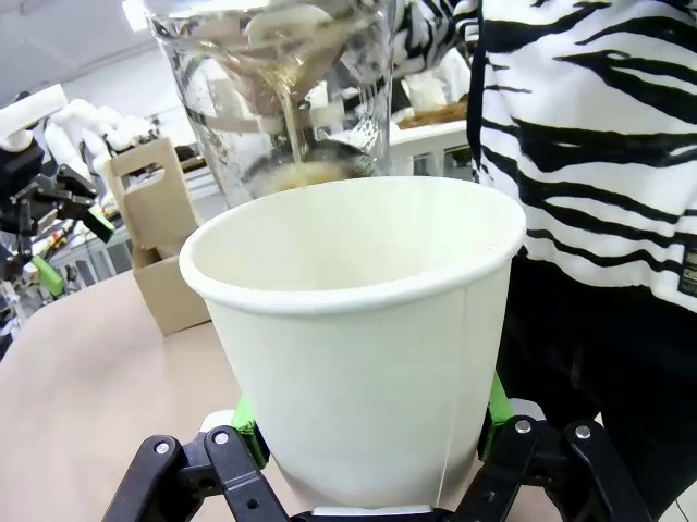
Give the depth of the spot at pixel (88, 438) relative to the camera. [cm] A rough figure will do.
30 cm
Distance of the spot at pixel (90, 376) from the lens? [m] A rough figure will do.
0.40 m
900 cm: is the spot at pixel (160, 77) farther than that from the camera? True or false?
false
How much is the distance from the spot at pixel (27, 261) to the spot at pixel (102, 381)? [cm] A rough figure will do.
18 cm
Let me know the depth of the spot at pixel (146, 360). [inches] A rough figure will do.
16 in
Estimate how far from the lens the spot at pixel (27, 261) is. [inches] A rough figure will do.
11 in
